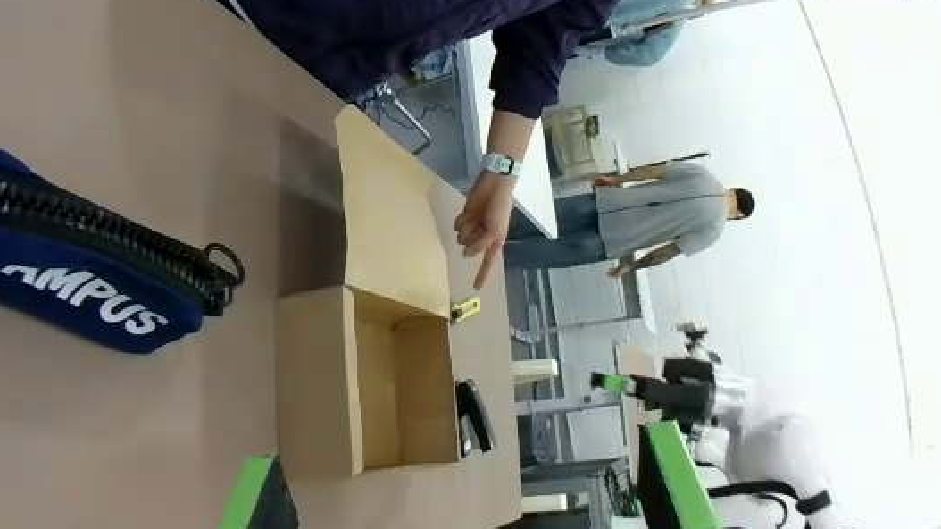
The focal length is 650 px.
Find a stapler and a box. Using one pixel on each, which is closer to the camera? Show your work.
Stapler: at (477, 433), depth: about 99.5 cm
Box: at (386, 401), depth: about 80.6 cm
Comparison: 80.6 < 99.5
Answer: box
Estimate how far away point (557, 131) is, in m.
4.532
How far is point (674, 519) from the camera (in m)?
0.110
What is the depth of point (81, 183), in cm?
43.3
